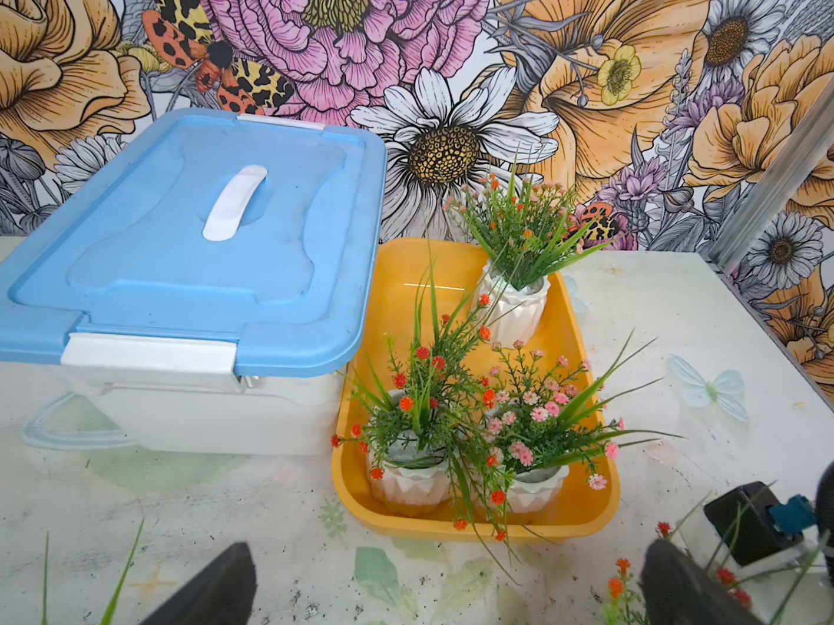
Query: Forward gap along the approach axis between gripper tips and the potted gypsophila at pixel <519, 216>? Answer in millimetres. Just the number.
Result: 403
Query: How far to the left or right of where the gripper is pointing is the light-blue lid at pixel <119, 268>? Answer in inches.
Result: 9.2 to the left
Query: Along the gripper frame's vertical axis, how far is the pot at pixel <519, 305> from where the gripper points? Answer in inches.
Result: 3.6 down
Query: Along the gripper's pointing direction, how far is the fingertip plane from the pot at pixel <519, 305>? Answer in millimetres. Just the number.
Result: 382
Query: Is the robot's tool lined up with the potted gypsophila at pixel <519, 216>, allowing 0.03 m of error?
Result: no
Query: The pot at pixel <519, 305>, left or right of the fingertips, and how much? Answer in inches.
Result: 3.1 to the right
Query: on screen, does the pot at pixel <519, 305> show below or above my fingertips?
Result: above
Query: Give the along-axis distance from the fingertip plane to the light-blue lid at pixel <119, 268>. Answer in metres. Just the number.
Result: 0.206
